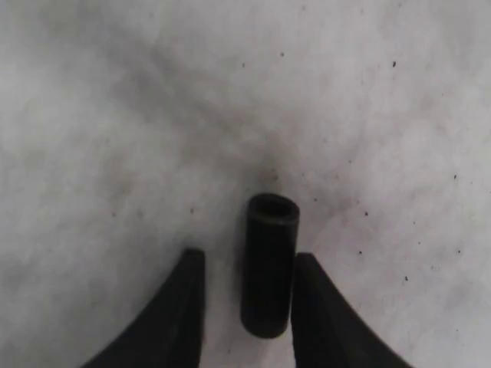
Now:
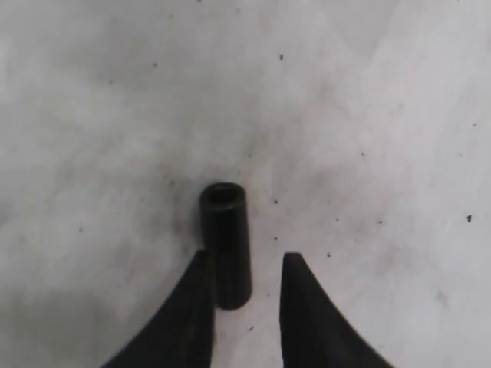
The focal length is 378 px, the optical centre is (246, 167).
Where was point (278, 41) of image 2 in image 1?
[400, 45]
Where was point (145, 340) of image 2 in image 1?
on the gripper
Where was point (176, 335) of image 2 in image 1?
on the gripper
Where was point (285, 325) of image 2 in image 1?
on the gripper
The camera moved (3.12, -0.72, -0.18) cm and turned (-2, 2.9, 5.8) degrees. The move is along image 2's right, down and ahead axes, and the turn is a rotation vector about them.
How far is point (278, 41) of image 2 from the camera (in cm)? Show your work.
In image 1: (400, 45)
Lens distortion: small
Without the rotation = (400, 45) rotated by (2, -2.9, -5.8) degrees = (366, 19)
Disparity in x = 366 - 278 = 88 px
Pixels from centre = 366 - 246 = 120 px
Depth = (focal length · move right - pixels from centre · move ahead) / disparity = (378 · 3.12 - 120 · (-0.18)) / 88 = (1179.36 - (-21.6)) / 88 = 1200.96 / 88 = 13.6 cm
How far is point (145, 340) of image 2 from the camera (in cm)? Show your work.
In image 1: it moves with the camera, so can't triangulate
Depth ≈ 7.7 cm
